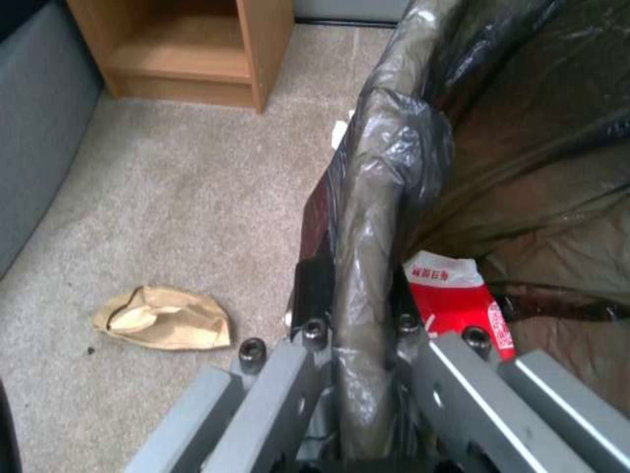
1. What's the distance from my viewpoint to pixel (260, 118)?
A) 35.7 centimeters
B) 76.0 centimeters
B) 76.0 centimeters
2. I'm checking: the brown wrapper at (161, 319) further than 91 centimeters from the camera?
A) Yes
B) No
B) No
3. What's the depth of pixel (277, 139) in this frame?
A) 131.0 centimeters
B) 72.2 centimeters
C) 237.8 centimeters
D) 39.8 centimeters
B) 72.2 centimeters
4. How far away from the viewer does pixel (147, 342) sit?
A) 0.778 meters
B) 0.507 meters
B) 0.507 meters
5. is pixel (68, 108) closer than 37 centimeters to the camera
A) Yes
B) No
B) No
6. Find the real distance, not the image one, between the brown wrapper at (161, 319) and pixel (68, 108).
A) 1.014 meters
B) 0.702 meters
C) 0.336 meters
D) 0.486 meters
D) 0.486 meters
